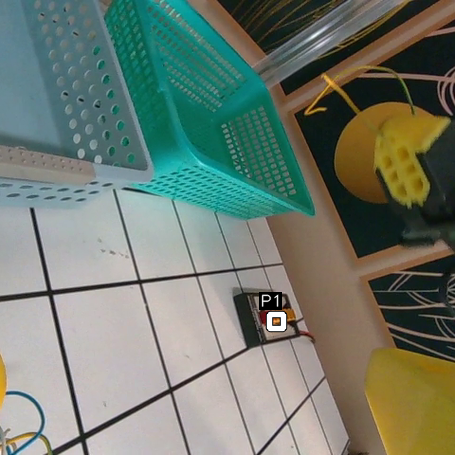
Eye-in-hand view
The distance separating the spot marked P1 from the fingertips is 17.0in.
